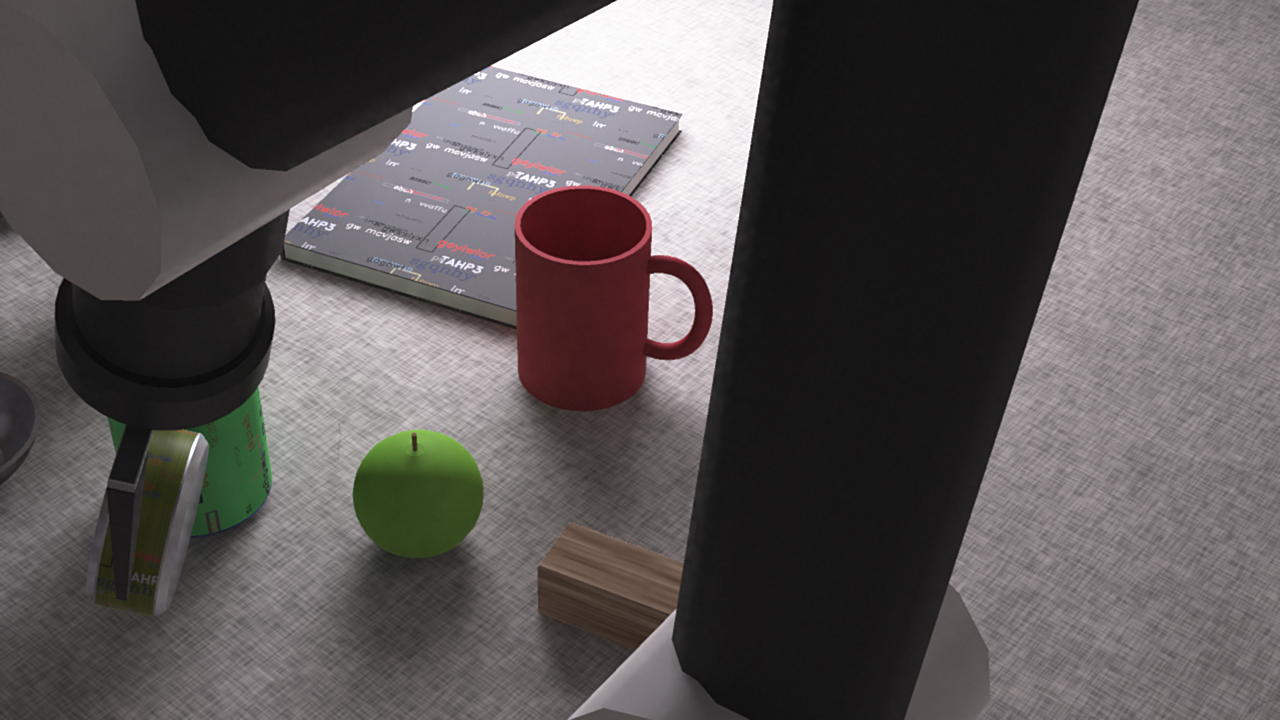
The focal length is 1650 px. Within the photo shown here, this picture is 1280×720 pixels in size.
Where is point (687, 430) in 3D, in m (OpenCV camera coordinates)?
(0.026, 0.039, 0.913)

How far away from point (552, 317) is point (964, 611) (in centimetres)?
39.9

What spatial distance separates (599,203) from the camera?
917mm

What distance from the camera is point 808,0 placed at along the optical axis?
0.34 m

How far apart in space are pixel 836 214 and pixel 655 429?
56.1 centimetres

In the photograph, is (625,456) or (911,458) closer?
(911,458)

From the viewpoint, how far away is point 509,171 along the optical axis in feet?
3.54

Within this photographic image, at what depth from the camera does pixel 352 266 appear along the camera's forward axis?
3.291 feet

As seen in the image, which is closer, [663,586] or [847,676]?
[847,676]

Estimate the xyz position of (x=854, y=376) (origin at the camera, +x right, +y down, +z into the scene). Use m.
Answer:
(0.049, 0.004, 0.381)

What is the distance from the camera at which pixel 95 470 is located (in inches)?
34.42

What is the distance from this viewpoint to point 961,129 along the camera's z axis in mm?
334

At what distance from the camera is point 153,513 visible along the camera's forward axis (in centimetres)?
71.1

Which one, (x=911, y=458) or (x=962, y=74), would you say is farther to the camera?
(x=911, y=458)

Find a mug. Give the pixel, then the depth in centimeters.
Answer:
(592, 301), 87.3 centimeters

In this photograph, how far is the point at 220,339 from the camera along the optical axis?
590 mm

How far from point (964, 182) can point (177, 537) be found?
1.552 feet

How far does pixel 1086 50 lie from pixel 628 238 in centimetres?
60.0

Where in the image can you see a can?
(156, 528)
